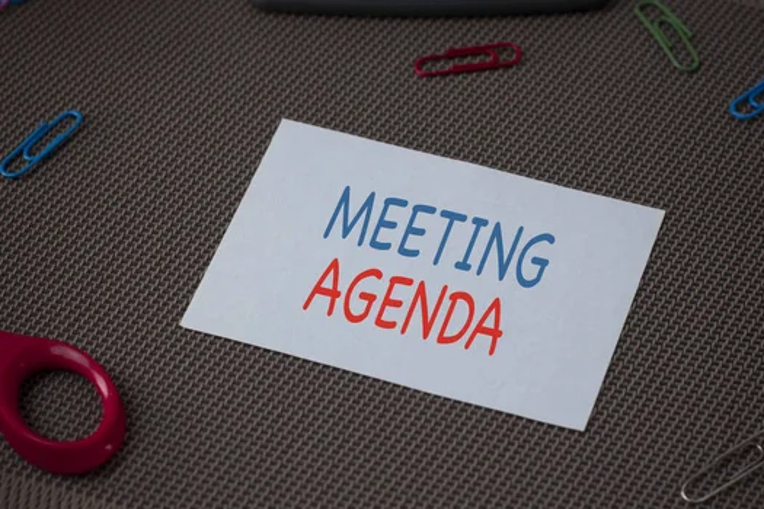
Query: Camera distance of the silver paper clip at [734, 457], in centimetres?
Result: 37 centimetres or so.
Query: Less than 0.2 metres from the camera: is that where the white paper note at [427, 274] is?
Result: no
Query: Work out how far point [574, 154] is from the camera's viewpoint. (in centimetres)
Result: Maybe 40 centimetres.
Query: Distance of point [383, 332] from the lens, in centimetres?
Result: Roughly 38 centimetres from the viewpoint.
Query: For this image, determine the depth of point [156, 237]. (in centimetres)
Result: That's 39 centimetres.
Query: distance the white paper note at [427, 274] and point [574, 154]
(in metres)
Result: They're about 0.05 metres apart.
